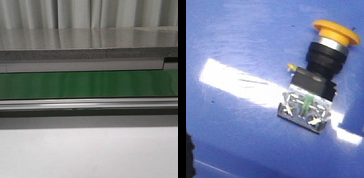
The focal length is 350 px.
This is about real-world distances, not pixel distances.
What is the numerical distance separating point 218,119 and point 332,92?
3.48 inches

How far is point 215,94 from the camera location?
275mm

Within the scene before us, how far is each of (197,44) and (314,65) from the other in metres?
0.094

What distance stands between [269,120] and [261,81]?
30 mm

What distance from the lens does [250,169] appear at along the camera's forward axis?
26.9cm

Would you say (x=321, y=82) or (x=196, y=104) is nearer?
(x=321, y=82)

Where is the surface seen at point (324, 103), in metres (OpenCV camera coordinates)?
(0.035, 0.010, 0.246)

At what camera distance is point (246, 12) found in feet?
0.917

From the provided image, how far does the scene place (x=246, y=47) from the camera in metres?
0.277

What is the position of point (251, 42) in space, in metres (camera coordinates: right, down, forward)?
(-0.018, -0.036, 0.277)

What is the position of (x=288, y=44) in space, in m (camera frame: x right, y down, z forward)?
(0.011, -0.035, 0.276)

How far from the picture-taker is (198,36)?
0.916ft

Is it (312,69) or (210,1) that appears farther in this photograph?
(210,1)

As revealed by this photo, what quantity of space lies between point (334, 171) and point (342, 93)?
0.058m

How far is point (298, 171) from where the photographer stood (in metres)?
0.268

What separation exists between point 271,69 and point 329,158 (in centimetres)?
8.1

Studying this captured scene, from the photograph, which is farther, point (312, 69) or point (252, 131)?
point (252, 131)

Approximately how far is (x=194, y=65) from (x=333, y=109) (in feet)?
0.367

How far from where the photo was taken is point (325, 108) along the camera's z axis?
24.6cm

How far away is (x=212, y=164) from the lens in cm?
27.1

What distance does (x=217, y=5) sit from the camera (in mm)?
281
